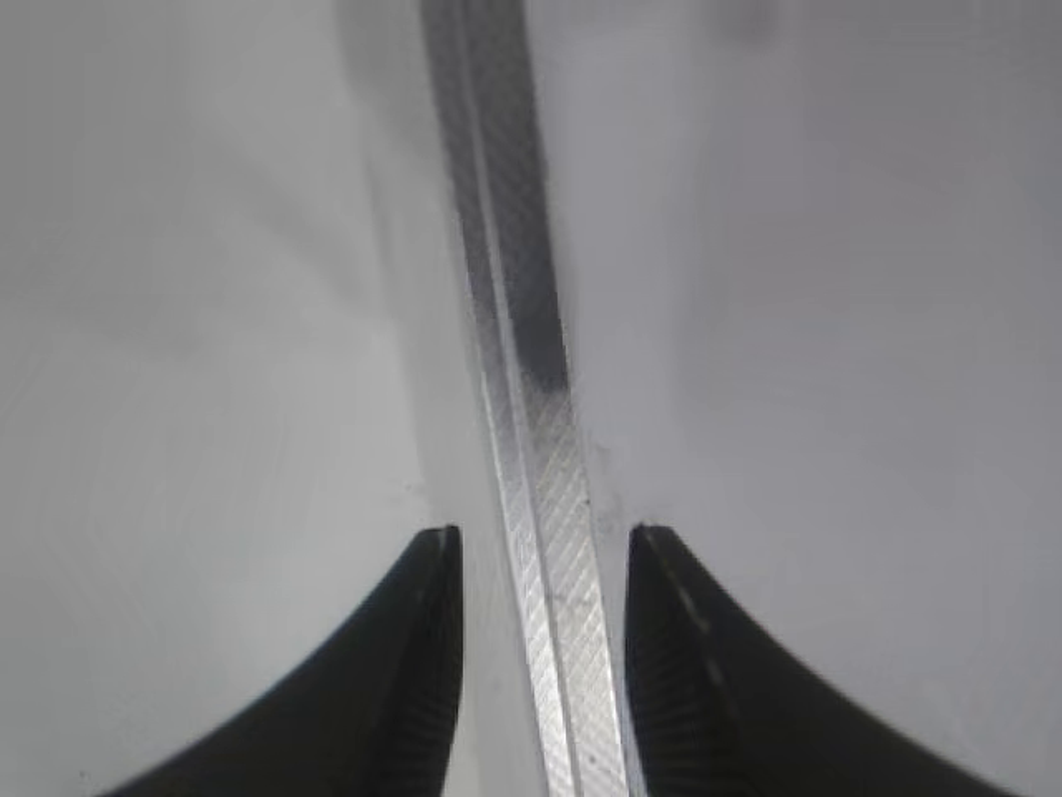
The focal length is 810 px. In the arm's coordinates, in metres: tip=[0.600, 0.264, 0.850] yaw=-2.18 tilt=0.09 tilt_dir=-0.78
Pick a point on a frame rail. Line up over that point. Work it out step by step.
Frame rail: pixel (531, 498)
Spot straight below the gripper: (542, 481)
Error right in the picture ≈ -0.002 m
Error up in the picture ≈ -0.004 m
Picture right, in the arm's axes = (cos(yaw), sin(yaw)) = (cos(-2.18), sin(-2.18)) = (-0.572, -0.820)
Picture up, in the arm's axes = (-sin(yaw), cos(yaw)) = (0.820, -0.572)
Move = error right × picture right + error up × picture up = -0.002 × (-0.572, -0.820) + (-0.004) × (0.820, -0.572) = (-0.002, 0.004) m
Target = tip + move = (0.600, 0.264) + (-0.002, 0.004) = (0.598, 0.268) m
Length of the move = √((-0.002)² + 0.004²) = 0.004 m
Lined up already (within 0.02 m)? 0.004 < 0.02, so yes
